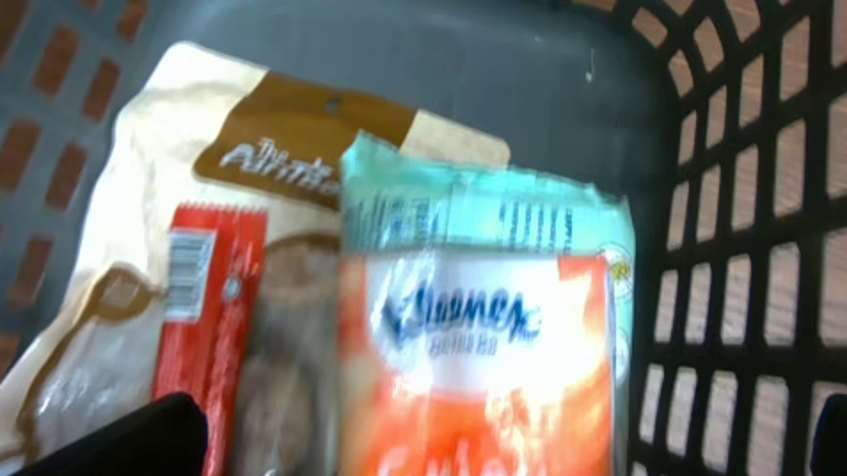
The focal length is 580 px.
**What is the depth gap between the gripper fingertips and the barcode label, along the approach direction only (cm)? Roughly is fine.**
About 11 centimeters, forward only.

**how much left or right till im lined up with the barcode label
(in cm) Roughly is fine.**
About 11 centimeters to the left, I think.

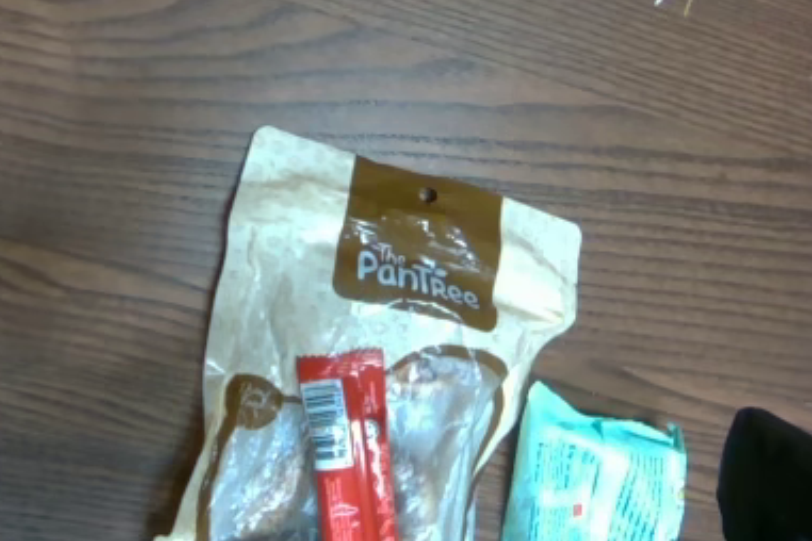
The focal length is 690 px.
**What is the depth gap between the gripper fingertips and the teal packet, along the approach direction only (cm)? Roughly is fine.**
About 13 centimeters, forward only.

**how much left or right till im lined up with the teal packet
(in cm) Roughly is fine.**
About 10 centimeters to the right, I think.

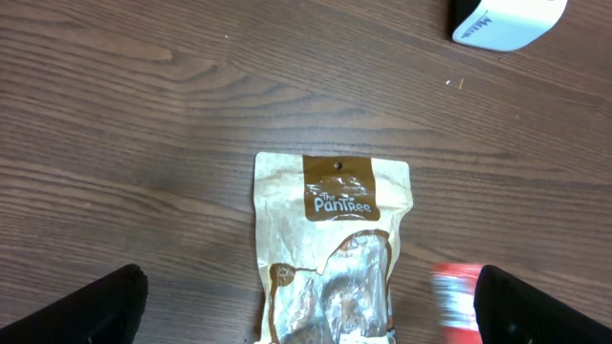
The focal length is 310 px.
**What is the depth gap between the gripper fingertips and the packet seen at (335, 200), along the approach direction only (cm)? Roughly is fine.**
About 18 centimeters, forward only.

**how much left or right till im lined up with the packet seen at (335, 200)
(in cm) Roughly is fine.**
About 3 centimeters to the right, I think.

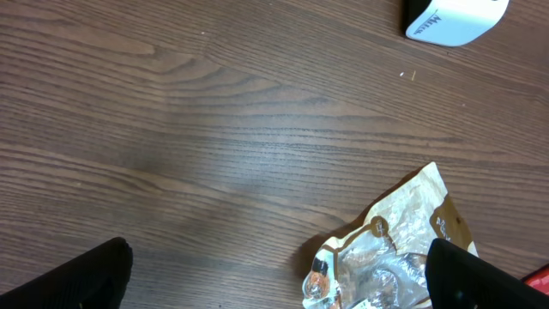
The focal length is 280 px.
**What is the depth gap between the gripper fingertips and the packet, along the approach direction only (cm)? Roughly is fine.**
About 14 centimeters, forward only.

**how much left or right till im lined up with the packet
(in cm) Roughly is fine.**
About 10 centimeters to the right, I think.

